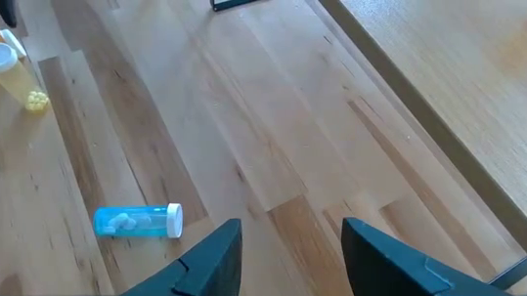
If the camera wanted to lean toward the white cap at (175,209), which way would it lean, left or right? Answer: left
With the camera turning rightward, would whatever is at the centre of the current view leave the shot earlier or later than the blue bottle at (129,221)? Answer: later
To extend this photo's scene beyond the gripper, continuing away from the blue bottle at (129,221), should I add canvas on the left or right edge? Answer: right
